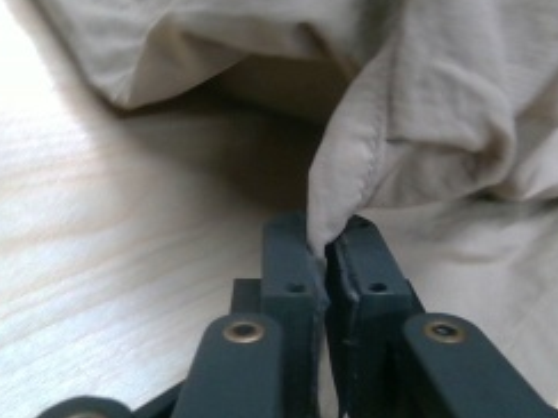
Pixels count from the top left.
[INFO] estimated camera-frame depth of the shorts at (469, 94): 10 cm
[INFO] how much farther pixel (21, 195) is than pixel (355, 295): 5 cm
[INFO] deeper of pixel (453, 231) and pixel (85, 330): Pixel (453, 231)
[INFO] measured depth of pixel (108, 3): 17 cm
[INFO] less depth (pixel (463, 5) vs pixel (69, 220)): Pixel (463, 5)
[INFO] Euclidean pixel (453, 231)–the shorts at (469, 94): 9 cm
